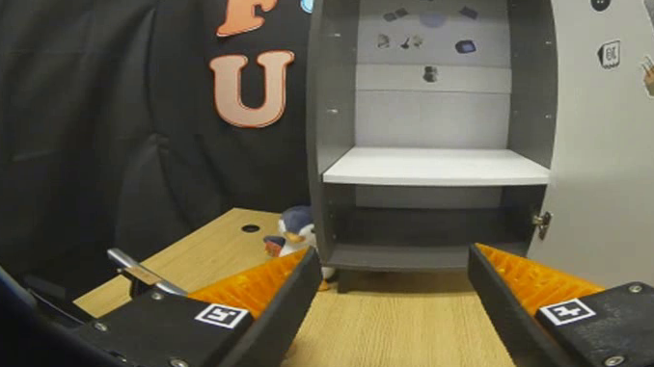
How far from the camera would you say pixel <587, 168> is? 27.8 centimeters or so.
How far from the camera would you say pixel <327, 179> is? 50.6 centimeters or so.
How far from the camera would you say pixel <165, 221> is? 94.5 centimeters or so.
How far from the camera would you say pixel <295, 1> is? 82.5 centimeters or so.
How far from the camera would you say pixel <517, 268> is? 10.9 centimeters or so.
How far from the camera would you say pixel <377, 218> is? 74.7 centimeters or so.
